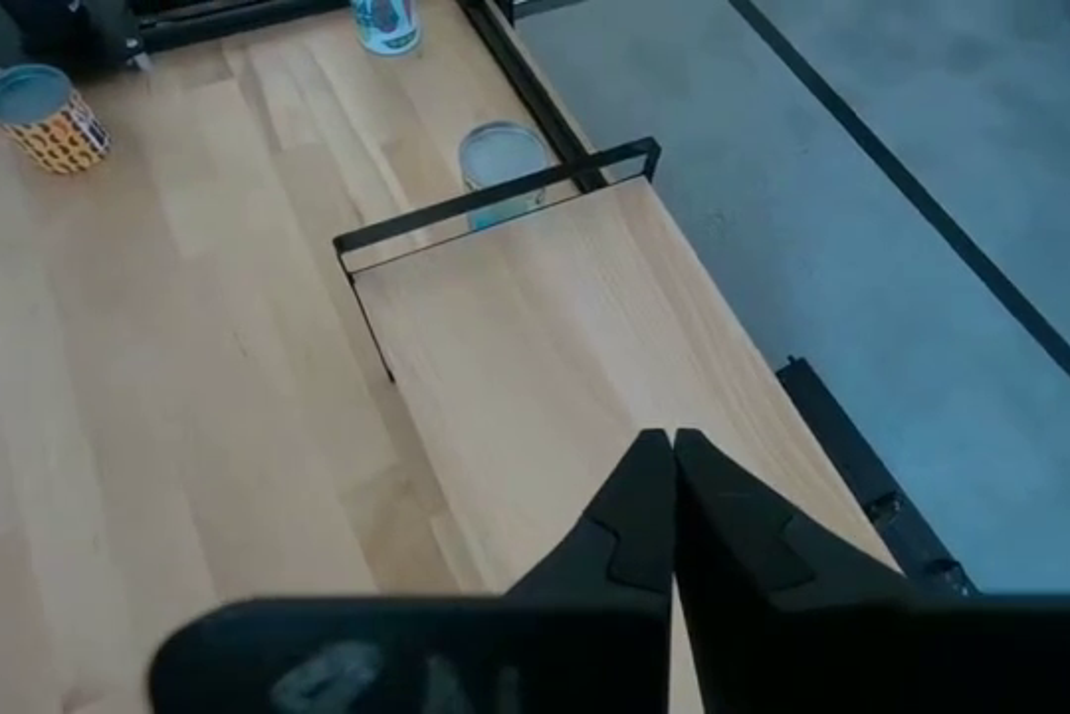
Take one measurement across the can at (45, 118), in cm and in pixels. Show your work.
Real span ≈ 6.1 cm
Edges: (20, 143), (75, 89)
Span in the image = √((75 - 20)² + (143 - 89)²) = 77 px
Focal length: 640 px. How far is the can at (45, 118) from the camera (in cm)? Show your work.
Depth = focal length · real span / span in the image = 640 · 6.1 / 77 = 50.7 cm
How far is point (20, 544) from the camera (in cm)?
42.0
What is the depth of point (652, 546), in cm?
6.5
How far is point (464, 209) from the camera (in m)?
0.361
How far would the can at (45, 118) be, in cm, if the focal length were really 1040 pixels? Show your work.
Depth = focal length · real span / span in the image = 1040 · 6.1 / 77 = 82.4 cm
